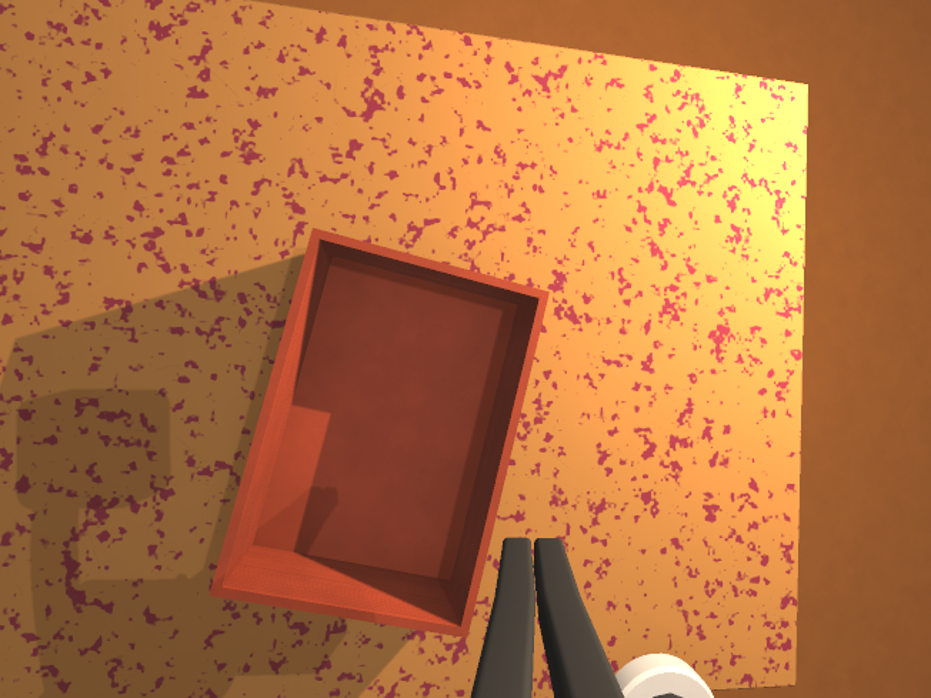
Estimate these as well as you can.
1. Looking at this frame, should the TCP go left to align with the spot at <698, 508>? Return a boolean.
False
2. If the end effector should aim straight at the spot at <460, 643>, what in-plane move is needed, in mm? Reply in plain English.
Jog 36 mm left and 247 mm down.
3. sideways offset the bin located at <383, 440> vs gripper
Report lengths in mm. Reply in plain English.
I'd say 92 mm left.
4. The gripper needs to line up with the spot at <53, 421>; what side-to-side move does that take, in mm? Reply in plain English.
Roughly 307 mm left for the spot at <53, 421>.
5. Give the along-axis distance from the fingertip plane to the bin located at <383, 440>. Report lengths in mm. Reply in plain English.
Approx. 248 mm.
